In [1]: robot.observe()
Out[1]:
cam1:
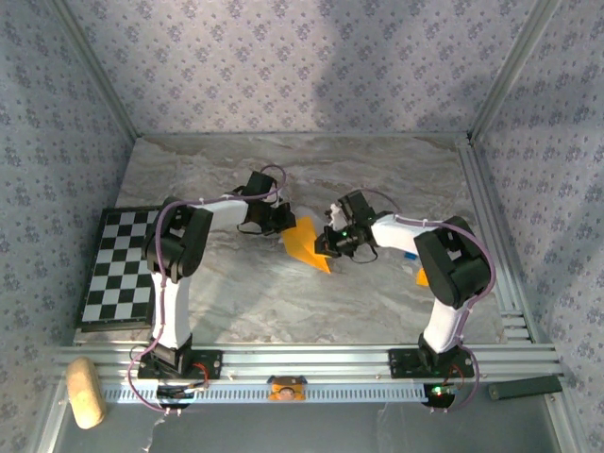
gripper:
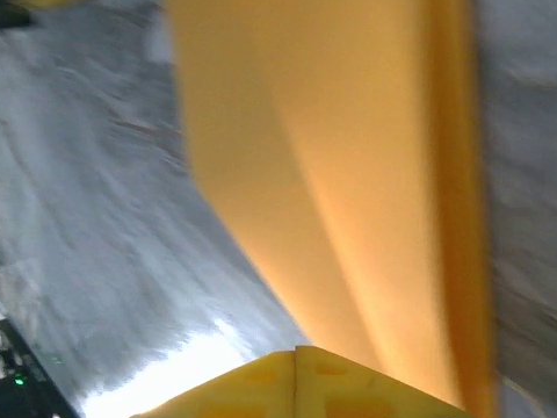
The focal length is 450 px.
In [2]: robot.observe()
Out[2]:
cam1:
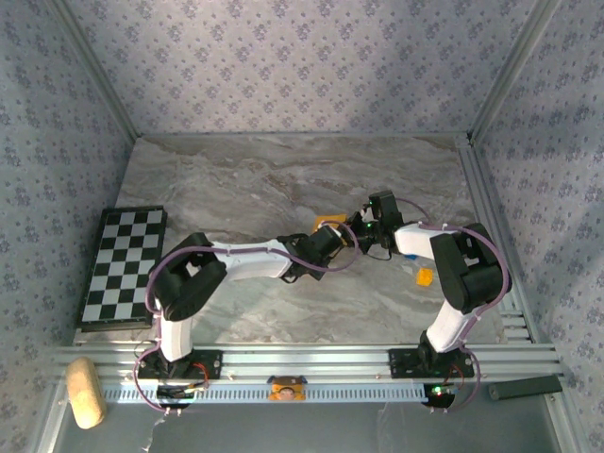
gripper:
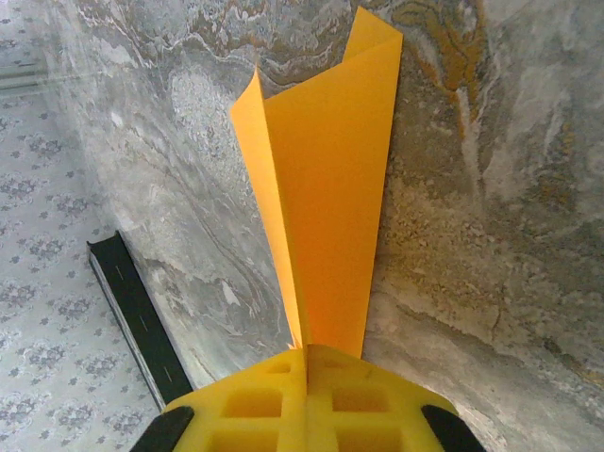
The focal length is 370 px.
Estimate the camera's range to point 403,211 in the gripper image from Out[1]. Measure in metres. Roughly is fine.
0.10
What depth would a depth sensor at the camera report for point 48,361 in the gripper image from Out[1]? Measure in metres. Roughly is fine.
0.39
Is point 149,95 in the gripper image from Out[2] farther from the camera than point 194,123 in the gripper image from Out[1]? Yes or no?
yes
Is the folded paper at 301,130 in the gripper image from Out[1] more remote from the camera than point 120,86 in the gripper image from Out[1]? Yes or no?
no
